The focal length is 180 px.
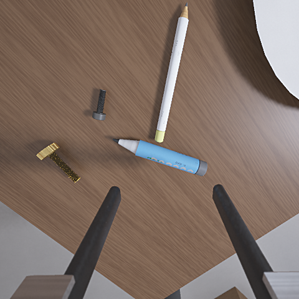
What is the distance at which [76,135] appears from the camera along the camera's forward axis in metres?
0.18

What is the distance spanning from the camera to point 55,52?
156 mm

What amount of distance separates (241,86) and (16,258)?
6.255 ft

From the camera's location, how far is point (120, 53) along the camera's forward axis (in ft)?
0.51

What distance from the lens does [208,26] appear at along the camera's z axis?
14.4 centimetres

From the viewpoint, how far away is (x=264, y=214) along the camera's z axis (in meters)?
0.20

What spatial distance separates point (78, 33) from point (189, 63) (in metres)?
0.10

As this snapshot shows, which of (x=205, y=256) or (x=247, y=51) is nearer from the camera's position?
(x=247, y=51)

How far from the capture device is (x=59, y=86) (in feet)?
0.54

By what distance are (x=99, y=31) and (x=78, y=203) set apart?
170mm

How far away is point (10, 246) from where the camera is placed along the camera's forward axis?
1404 millimetres

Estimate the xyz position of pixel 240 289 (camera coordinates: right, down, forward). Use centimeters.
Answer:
(82.1, 125.8, 150.0)

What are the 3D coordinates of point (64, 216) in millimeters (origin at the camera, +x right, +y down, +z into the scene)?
(-95, 75, 207)

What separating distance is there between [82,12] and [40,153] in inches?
4.84

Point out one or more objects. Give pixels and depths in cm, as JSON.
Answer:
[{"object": "bolt", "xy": [100, 107], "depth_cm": 16.0}, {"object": "marker", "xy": [164, 156], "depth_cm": 16.5}, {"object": "pen", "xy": [172, 74], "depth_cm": 14.9}]

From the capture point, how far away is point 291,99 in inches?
6.23
